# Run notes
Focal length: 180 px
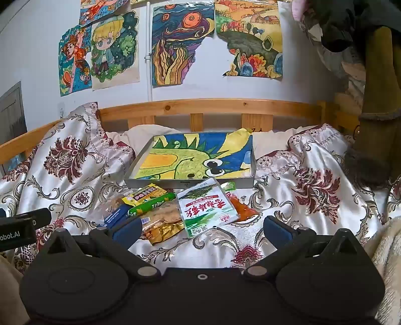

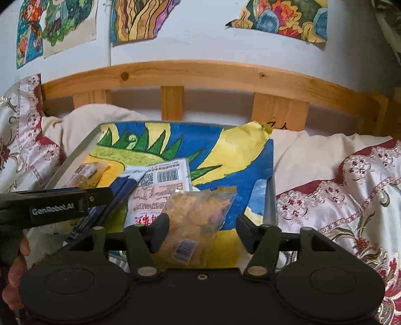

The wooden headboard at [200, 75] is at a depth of 328 mm.
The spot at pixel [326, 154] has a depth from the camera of 270 mm.
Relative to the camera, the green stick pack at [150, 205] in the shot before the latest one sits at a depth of 386 mm.
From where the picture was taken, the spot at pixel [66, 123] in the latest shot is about 343 mm away.
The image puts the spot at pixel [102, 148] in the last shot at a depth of 357 mm.
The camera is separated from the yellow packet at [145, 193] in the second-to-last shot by 427 mm.
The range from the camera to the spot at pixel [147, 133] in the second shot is 356 mm.
